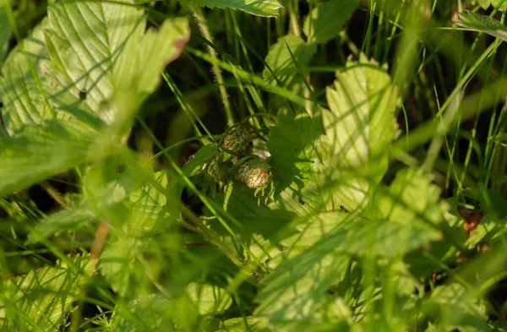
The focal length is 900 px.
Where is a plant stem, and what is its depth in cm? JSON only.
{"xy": [214, 60], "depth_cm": 28.7}
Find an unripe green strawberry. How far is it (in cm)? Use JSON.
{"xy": [253, 173], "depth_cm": 28.1}
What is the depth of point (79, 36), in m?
0.280
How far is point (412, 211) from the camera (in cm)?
23.6
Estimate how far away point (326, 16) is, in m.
0.327
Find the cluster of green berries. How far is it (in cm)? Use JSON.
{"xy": [239, 162], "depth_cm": 28.1}
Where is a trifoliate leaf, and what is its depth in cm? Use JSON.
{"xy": [359, 129], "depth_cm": 25.5}
